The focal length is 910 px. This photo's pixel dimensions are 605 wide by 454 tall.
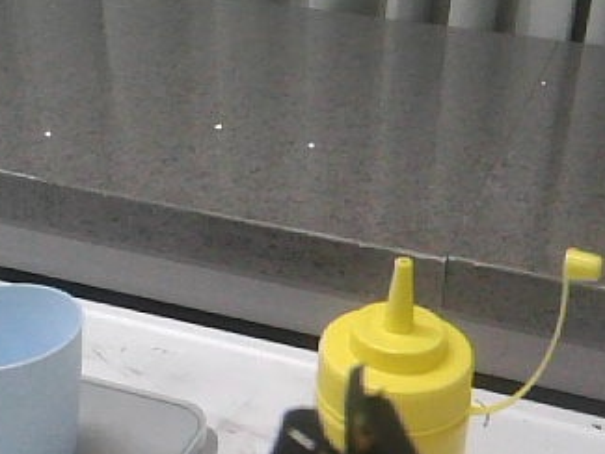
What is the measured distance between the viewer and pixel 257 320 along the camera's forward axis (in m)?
0.659

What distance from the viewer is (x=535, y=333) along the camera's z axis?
0.584 meters

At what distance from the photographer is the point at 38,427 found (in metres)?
0.437

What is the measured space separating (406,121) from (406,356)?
19.44 inches

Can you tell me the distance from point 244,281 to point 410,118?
255 mm

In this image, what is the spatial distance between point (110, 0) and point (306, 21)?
25.3 cm

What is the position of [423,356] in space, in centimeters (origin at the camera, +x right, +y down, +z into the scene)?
(4.6, 4.9, 34.5)

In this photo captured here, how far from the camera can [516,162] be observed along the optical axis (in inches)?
28.79

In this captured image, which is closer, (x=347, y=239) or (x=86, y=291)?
(x=347, y=239)

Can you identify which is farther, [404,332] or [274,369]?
[274,369]

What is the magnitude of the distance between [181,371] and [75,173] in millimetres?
169

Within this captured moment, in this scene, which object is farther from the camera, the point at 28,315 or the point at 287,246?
the point at 287,246

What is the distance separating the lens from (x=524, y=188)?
0.685 metres

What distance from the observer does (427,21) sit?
120.1cm

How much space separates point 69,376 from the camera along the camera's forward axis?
0.442 m

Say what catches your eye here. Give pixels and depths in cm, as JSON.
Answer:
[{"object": "small tip cap", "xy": [581, 261], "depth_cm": 32.0}]

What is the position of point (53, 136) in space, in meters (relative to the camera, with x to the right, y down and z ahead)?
(-0.199, -0.072, 0.740)

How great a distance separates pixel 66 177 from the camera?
26.22 inches
